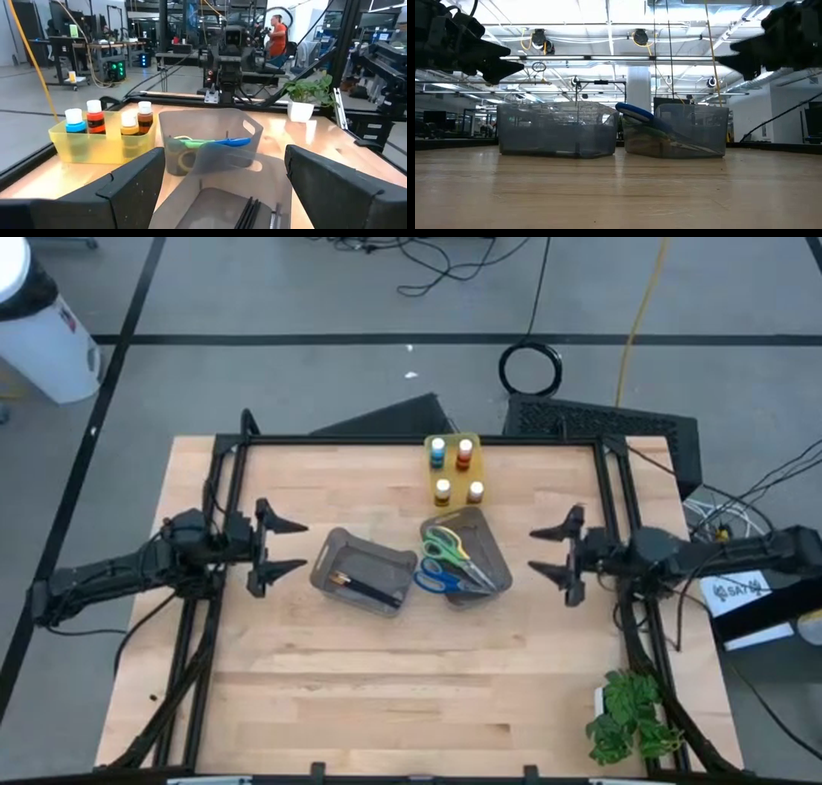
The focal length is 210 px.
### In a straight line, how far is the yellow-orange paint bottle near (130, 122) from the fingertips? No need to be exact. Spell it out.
Thirty-five centimetres.

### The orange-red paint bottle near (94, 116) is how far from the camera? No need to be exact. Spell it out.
Forty-five centimetres.

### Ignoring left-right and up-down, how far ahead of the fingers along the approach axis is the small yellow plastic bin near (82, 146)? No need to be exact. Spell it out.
Twenty-five centimetres.

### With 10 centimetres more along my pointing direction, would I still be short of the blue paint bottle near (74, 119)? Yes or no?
Yes.

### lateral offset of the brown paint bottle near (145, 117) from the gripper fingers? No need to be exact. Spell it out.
Fourteen centimetres to the left.

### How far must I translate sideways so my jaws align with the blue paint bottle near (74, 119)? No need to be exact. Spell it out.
Twenty-six centimetres to the left.

